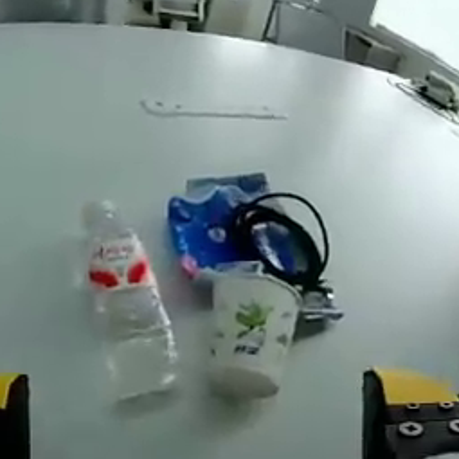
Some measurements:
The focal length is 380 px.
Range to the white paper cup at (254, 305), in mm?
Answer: ~270mm
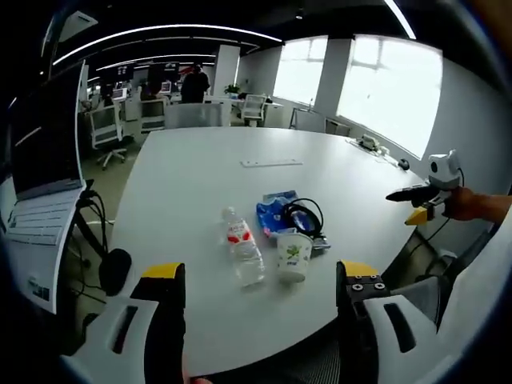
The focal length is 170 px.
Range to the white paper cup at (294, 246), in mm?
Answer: ~295mm
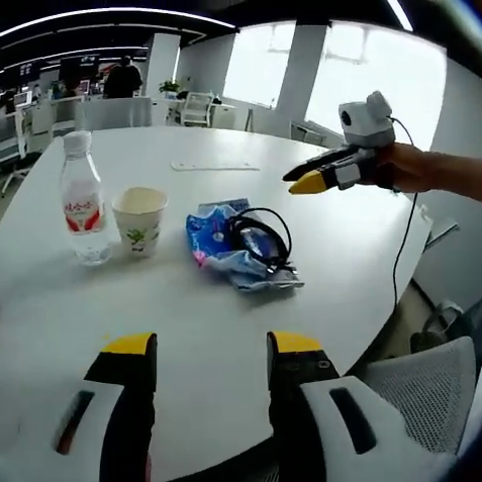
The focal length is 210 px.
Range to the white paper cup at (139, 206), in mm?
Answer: ~292mm
